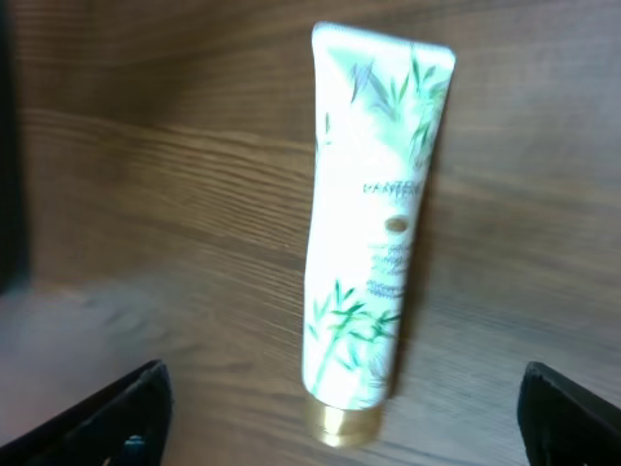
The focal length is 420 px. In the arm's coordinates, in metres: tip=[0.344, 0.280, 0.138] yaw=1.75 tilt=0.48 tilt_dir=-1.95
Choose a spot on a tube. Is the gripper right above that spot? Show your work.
Tube: at (382, 73)
Going straight down, the gripper lands at: (453, 251)
Gap right in the picture: about -0.030 m
Gap up in the picture: about 0.088 m
Picture right, in the arm's axes = (cos(yaw), sin(yaw)) = (cos(1.75), sin(1.75)) = (-0.178, 0.984)
Picture up, in the arm's axes = (-sin(yaw), cos(yaw)) = (-0.984, -0.178)
Move = gap right * picture right + gap up * picture up = -0.030 * (-0.178, 0.984) + 0.088 * (-0.984, -0.178) = (-0.081, -0.045) m
Target = tip + move = (0.344, 0.280) + (-0.081, -0.045) = (0.263, 0.235) m
Distance to move = sqrt((-0.081)^2 + (-0.045)^2) = 0.093 m
Lined up (within 0.02 m)? 0.093 >= 0.02, so no
